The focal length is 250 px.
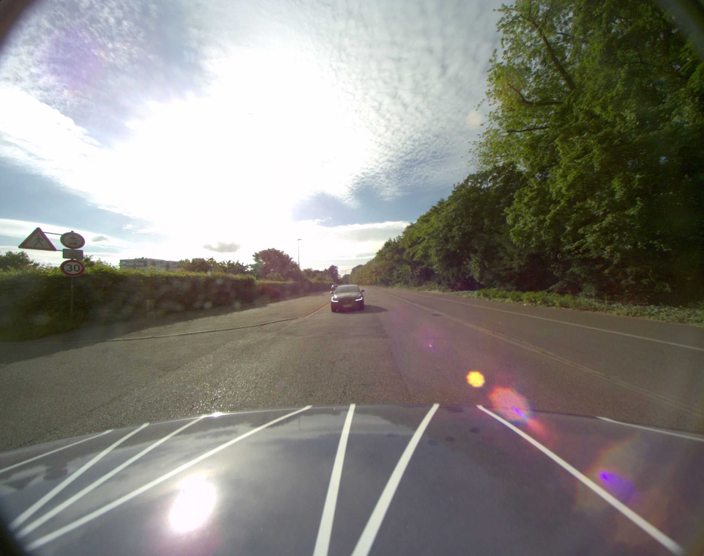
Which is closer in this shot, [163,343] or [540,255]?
[163,343]

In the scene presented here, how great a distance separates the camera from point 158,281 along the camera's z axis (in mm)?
12201

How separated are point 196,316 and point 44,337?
5245mm

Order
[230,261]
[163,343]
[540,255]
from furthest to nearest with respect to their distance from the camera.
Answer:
[230,261] → [540,255] → [163,343]

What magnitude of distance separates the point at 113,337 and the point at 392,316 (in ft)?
36.5

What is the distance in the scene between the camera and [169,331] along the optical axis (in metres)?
9.02

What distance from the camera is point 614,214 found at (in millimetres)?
8030

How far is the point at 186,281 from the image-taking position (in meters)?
13.9

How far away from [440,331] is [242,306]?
585 inches

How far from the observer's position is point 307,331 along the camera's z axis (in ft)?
28.2

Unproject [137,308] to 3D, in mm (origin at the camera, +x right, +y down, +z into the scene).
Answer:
(-9573, 1233, 10934)

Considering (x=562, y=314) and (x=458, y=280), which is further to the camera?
(x=458, y=280)

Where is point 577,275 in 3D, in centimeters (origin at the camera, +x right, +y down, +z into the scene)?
(958, -24, 1059)

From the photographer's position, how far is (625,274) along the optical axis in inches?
382

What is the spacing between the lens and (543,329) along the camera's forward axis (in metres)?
8.19

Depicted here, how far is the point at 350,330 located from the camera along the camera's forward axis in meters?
9.02

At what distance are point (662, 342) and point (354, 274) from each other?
2795 inches

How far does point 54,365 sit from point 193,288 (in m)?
9.34

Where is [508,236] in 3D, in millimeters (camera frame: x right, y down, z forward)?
(7973, -2295, 12670)

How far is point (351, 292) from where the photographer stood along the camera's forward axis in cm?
1560

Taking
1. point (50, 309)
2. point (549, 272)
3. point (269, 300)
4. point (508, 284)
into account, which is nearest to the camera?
point (50, 309)

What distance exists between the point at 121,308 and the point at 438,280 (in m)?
27.2

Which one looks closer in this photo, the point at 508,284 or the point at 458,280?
the point at 508,284
